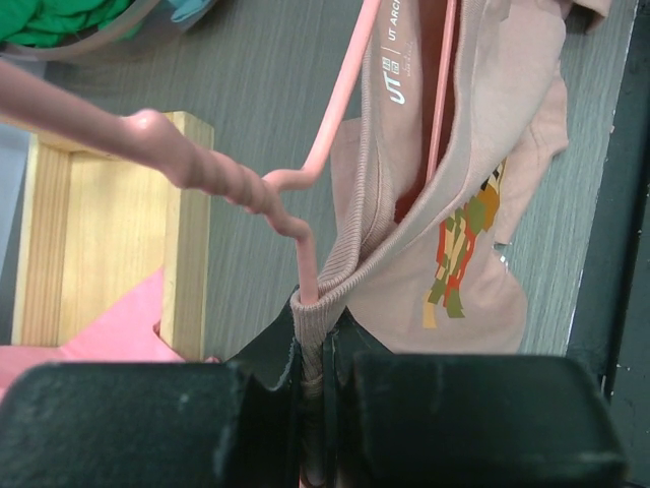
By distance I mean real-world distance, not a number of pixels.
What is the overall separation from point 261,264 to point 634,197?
34.1 centimetres

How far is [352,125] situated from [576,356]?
28.7 cm

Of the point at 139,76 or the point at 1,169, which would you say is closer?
the point at 139,76

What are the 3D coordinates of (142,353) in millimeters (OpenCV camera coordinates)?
(-211, 123, 455)

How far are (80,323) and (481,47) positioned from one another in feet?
1.730

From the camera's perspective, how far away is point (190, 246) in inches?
16.46

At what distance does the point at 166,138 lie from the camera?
0.067 m

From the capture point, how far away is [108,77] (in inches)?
20.48

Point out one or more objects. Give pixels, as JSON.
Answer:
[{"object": "hanger", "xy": [335, 113]}, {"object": "t-shirt", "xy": [477, 203]}]

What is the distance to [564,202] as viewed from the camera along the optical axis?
333 millimetres

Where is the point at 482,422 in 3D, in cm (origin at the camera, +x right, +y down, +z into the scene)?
(1.2, 1.4, 3.1)

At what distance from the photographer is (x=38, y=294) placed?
483 millimetres

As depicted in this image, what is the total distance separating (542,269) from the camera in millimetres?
335

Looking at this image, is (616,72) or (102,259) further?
(102,259)

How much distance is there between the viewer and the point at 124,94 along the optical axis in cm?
50.9

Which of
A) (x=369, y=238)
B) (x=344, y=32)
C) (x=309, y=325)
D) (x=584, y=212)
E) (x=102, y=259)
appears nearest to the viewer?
(x=309, y=325)

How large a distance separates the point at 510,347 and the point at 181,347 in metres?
0.309

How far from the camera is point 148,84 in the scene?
495 mm
